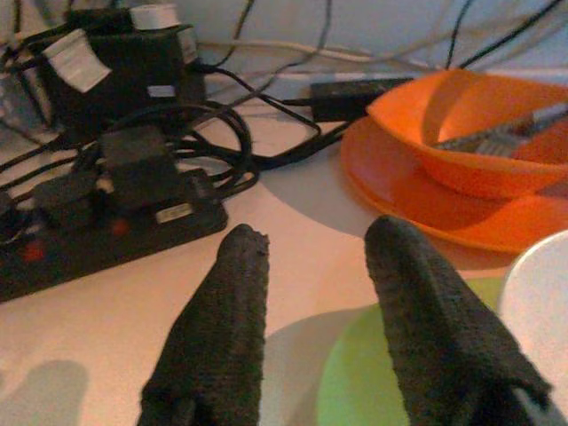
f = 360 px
[request] i need the depth for the black power strip located at x=107, y=213
[reply] 0.252 metres
[request] Figure out the depth difference between the point at x=16, y=126 and the closer point at x=130, y=232
[reply] 0.177 metres
[request] I'd like the distance from the camera to the point at x=74, y=165.
[reply] 0.301 metres
[request] Which is at less depth: the point at x=22, y=279 or the point at x=212, y=36?
[reply] the point at x=22, y=279
[request] Quick one: depth of the point at x=251, y=169?
[reply] 0.325 metres
[request] Could you estimate how far the point at x=55, y=321 is from the camera?
[reply] 0.217 metres
